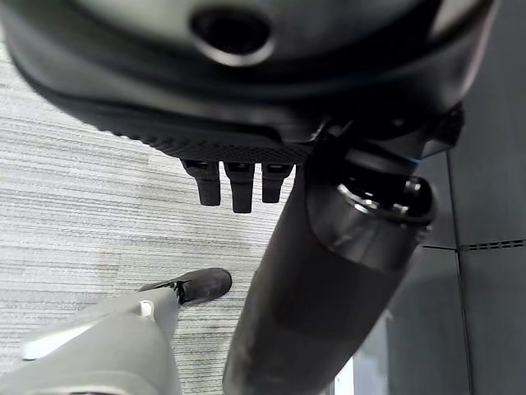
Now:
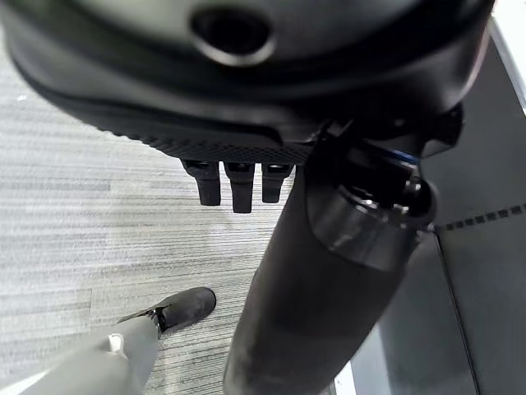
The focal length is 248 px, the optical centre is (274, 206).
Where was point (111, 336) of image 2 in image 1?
[142, 302]
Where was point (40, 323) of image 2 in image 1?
[71, 278]
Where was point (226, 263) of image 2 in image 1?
[245, 249]
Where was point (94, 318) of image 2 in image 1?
[120, 281]
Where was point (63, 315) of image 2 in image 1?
[93, 274]
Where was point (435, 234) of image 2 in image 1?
[456, 254]
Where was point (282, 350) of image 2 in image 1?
on the gripper
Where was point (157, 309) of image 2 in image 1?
[178, 282]
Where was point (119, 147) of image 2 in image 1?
hidden
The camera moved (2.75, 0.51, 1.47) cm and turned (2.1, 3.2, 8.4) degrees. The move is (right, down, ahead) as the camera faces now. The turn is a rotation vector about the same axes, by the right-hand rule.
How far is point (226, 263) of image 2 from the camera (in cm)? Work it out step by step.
Match in image 1: (245, 249)
Lens distortion: small
Corrected for the turn = (245, 249) rotated by (-2.1, -3.2, -8.4) degrees = (238, 264)
Disparity in x = 238 - 226 = 12 px
Pixels from centre = 238 - 274 = -36 px
Depth = (focal length * move right - pixels from centre * move ahead) / disparity = (248 * 2.75 - (-36) * 1.47) / 12 = (682 - (-52.92)) / 12 = 734.92 / 12 = 61.2 cm
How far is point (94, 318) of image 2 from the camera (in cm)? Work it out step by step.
Match in image 1: (120, 281)
Lens distortion: small
Corrected for the turn = (120, 281) rotated by (-2.1, -3.2, -8.4) degrees = (112, 318)
Disparity in x = 112 - 94 = 18 px
Pixels from centre = 112 - 274 = -162 px
Depth = (focal length * move right - pixels from centre * move ahead) / disparity = (248 * 2.75 - (-162) * 1.47) / 18 = (682 - (-238.14)) / 18 = 920.14 / 18 = 51.1 cm
